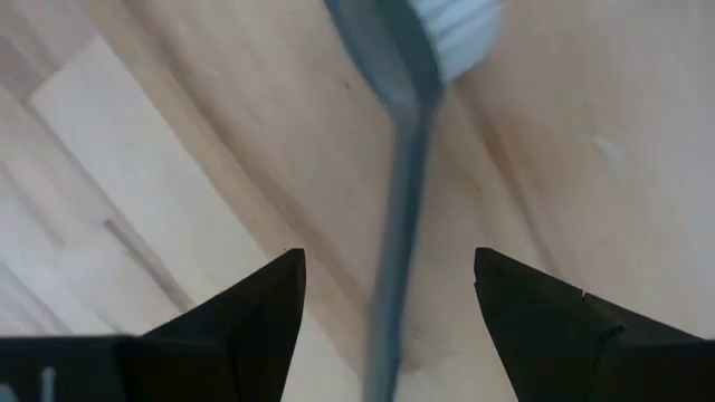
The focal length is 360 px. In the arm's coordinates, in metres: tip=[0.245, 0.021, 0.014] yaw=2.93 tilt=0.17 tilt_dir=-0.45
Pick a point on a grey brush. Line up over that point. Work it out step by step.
Grey brush: at (408, 145)
Spot straight below the gripper: (399, 233)
Offset right in the image ≈ 0.002 m
Offset up in the image ≈ 0.033 m
Image right, in the arm's axes = (cos(yaw), sin(yaw)) = (cos(2.93), sin(2.93)) = (-0.978, 0.210)
Image up, in the arm's axes = (-sin(yaw), cos(yaw)) = (-0.210, -0.978)
Move = offset right × image right + offset up × image up = 0.002 × (-0.978, 0.210) + 0.033 × (-0.210, -0.978) = (-0.009, -0.032) m
New position = tip + move = (0.245, 0.021) + (-0.009, -0.032) = (0.236, -0.011) m
Length of the move = √((-0.009)² + (-0.032)²) = 0.033 m
Lined up before moving (within 0.02 m)? 0.033 ≥ 0.02, so no
